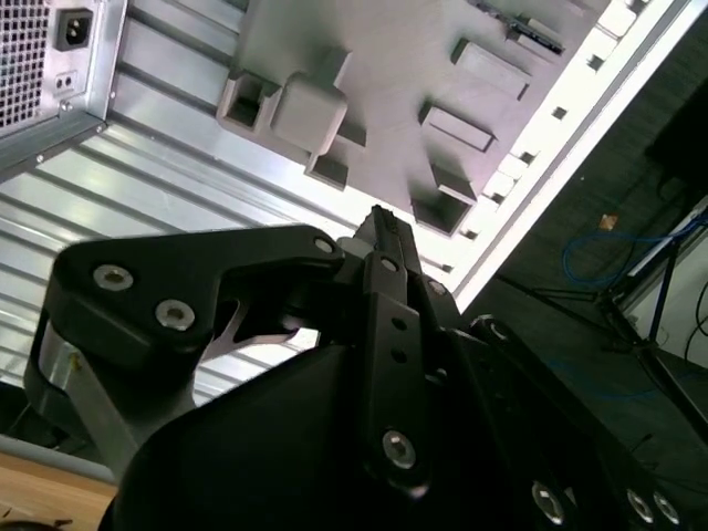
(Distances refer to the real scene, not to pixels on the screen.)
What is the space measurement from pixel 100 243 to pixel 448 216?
299mm

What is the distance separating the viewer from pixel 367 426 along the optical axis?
0.221 feet

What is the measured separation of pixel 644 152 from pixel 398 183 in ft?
3.633

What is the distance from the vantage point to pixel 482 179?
0.355 m

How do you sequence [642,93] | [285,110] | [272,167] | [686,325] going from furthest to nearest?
[686,325]
[642,93]
[272,167]
[285,110]

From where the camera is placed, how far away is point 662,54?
12.12 inches

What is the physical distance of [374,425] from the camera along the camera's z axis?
0.223 feet

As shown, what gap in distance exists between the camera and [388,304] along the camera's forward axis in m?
0.102

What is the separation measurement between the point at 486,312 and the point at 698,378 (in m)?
0.731

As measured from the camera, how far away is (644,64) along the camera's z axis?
0.311m

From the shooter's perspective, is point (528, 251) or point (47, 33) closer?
point (47, 33)

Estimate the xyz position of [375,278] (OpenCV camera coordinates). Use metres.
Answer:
(0.006, 0.004, 0.114)

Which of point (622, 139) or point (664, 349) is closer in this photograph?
point (622, 139)

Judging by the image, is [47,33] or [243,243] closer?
[243,243]

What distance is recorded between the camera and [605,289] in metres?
1.370

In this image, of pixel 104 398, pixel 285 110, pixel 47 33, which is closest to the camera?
pixel 104 398

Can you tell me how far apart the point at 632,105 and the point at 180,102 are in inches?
45.65

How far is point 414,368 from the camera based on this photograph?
0.279 feet

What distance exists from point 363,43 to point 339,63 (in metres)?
0.029

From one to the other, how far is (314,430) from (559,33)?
1.071 feet

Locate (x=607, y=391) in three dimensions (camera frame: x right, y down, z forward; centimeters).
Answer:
(93.9, 47.6, 159.8)

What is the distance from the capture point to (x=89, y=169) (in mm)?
370

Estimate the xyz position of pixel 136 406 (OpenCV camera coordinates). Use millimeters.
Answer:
(-35, 24, 71)
